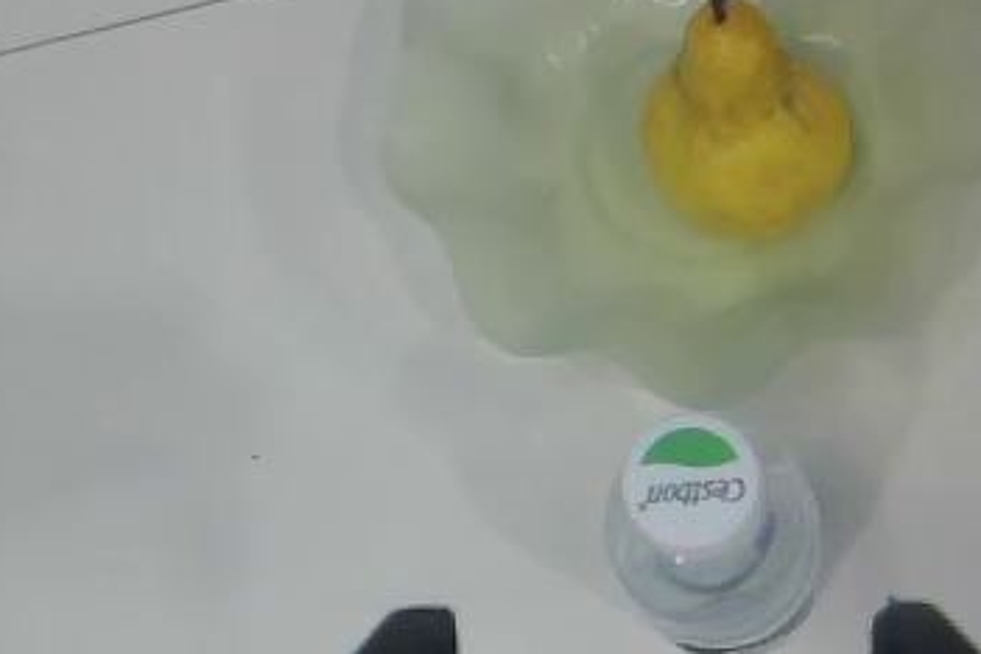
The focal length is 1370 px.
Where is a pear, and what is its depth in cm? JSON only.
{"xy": [747, 129], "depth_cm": 44.7}
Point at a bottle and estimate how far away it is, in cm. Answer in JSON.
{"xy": [708, 521], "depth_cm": 30.2}
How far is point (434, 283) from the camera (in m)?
0.516
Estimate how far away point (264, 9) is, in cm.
55.7
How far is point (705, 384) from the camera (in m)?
0.443
